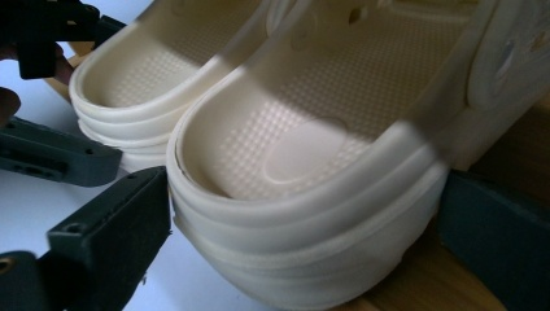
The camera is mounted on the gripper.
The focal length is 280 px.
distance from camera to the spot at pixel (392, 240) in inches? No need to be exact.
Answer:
3 inches
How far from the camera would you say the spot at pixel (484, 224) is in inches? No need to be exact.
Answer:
3 inches
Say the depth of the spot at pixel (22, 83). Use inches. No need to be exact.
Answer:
10 inches
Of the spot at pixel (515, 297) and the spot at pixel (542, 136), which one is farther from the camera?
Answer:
The spot at pixel (542, 136)
